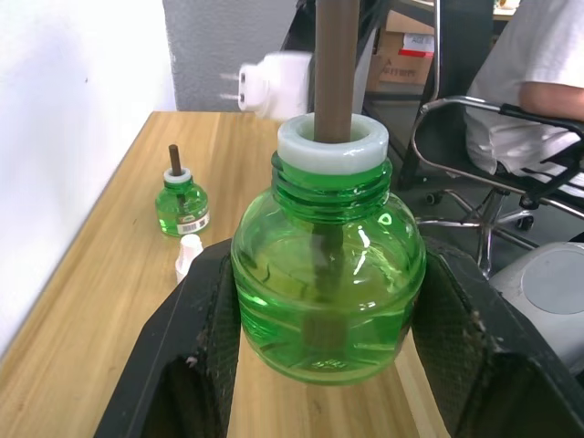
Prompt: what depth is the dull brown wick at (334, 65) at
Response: approx. 2.3 in

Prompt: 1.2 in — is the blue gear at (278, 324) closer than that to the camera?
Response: I can't see the blue gear here.

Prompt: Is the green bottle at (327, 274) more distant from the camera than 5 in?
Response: no

